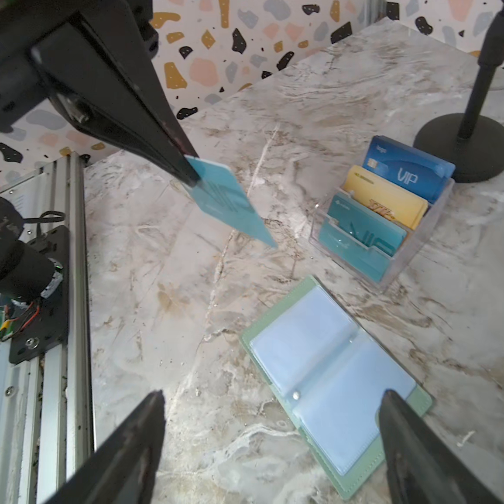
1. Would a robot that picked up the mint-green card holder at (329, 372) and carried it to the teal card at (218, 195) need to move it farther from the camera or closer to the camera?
Closer
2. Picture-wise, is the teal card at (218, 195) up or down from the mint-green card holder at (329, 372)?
Up
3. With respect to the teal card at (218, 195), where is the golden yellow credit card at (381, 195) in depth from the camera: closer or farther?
Farther
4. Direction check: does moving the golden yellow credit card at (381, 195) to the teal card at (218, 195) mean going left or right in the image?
Left
